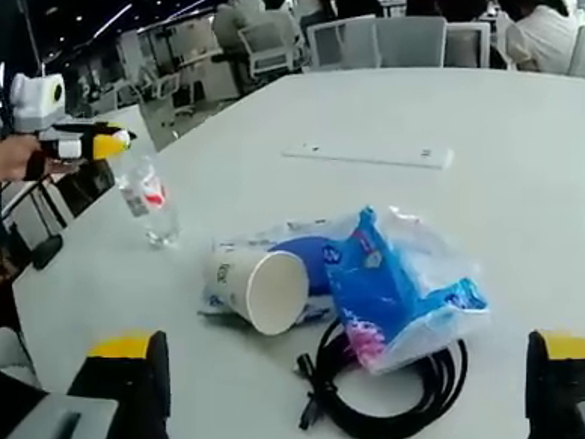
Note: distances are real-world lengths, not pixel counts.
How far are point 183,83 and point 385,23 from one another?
4222mm

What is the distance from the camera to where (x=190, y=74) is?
4372 millimetres

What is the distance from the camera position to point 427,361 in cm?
21.4

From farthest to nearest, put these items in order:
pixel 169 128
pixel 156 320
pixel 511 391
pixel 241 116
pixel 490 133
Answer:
pixel 169 128
pixel 241 116
pixel 490 133
pixel 156 320
pixel 511 391

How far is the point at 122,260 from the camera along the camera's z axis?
1.544 ft

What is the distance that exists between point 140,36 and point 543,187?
6.025 m

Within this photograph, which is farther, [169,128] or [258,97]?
[169,128]

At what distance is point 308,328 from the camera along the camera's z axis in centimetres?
28.8

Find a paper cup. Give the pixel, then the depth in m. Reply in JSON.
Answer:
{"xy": [252, 287], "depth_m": 0.246}

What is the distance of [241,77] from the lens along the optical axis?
3.704m

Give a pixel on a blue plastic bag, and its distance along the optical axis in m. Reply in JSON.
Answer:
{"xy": [392, 287], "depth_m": 0.213}

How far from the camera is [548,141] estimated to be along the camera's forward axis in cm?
40.1

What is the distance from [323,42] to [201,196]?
167.7 cm

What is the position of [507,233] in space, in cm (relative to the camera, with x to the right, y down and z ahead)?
(23.6, 1.9, 29.5)

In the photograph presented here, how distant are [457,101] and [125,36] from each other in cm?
583.1

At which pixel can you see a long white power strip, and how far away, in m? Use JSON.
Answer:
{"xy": [373, 153], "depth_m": 0.519}

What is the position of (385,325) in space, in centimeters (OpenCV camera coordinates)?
(6.2, 7.4, 20.6)

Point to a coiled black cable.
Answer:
(382, 379)

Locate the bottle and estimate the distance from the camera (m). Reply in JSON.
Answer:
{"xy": [148, 193], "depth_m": 0.415}

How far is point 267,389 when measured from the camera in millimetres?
246

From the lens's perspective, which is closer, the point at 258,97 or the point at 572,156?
the point at 572,156

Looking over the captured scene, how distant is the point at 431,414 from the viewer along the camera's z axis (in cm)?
17.2
